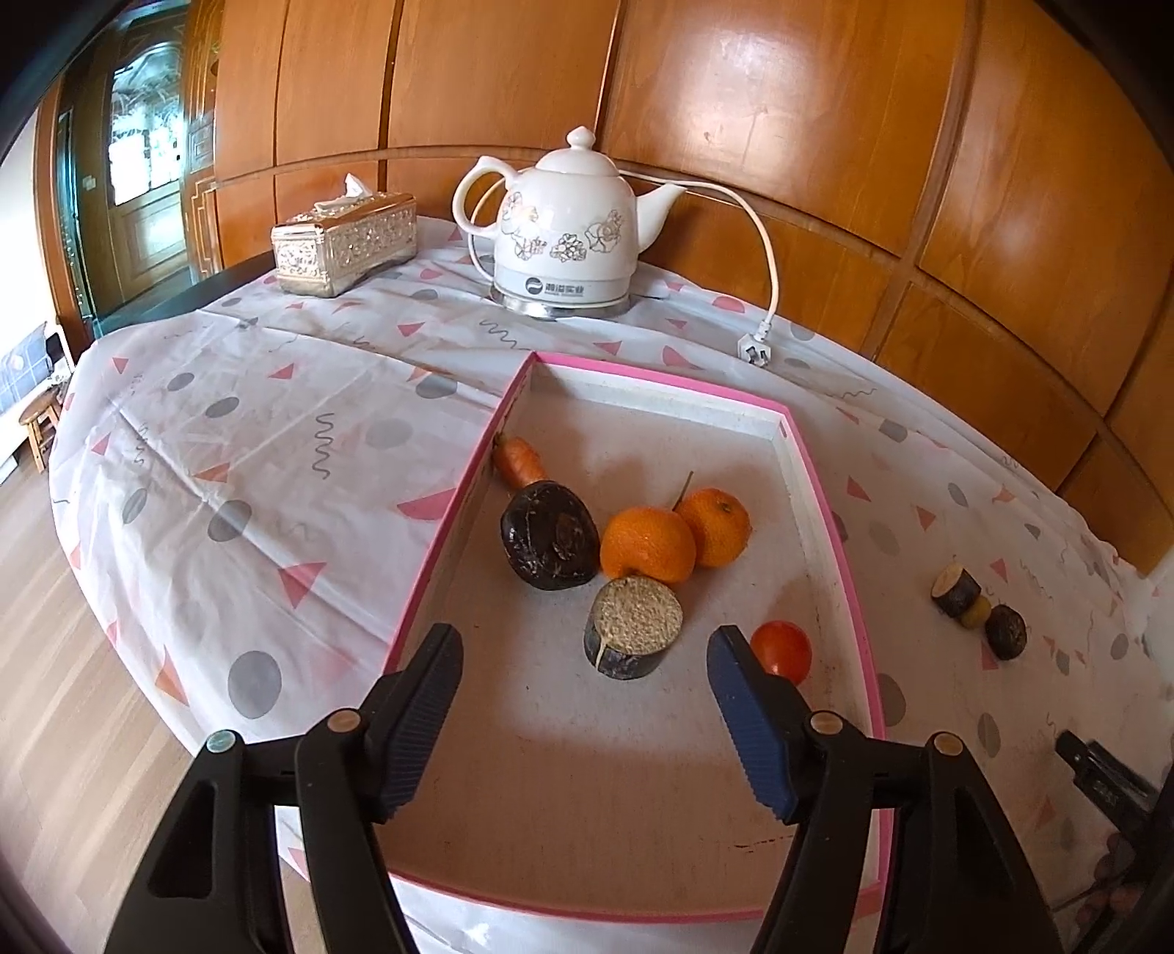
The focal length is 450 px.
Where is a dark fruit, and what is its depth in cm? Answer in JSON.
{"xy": [548, 528], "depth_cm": 18.3}
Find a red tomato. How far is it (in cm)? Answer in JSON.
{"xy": [780, 647], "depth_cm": 16.5}
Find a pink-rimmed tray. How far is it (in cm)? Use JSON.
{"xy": [577, 793], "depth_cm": 13.8}
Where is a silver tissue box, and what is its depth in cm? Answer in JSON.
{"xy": [323, 249], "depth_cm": 37.8}
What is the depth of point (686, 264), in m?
0.472
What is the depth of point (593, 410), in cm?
29.8
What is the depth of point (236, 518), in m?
0.196
